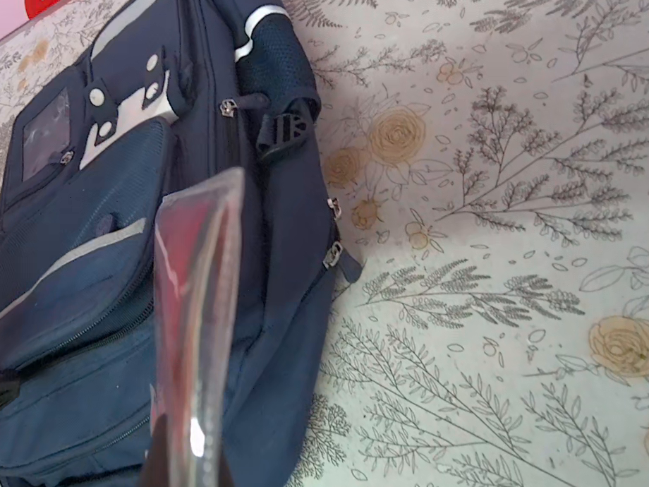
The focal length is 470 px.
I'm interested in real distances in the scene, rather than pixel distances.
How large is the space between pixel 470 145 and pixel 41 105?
42.7cm

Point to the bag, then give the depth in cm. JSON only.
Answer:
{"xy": [104, 274], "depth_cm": 24.5}

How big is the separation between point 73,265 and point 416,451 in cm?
21.8

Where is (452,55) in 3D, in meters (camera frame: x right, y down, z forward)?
(0.084, -0.123, 0.352)

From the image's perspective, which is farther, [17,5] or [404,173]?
[17,5]

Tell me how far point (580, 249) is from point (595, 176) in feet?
0.129

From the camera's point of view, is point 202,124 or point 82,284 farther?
point 202,124

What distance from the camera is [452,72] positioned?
1.145 feet

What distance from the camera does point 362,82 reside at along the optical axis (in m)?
0.374

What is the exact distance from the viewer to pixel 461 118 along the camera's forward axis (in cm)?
34.0

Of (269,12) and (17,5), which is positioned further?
(17,5)

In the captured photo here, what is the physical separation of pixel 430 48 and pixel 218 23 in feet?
0.527

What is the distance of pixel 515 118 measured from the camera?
12.88 inches

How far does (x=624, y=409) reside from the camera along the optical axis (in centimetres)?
28.0

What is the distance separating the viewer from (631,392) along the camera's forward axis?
0.923 feet

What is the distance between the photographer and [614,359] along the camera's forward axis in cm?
28.6

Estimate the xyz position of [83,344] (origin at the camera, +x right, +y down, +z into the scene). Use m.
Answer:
(-0.138, 0.056, 0.257)

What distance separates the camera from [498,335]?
305mm
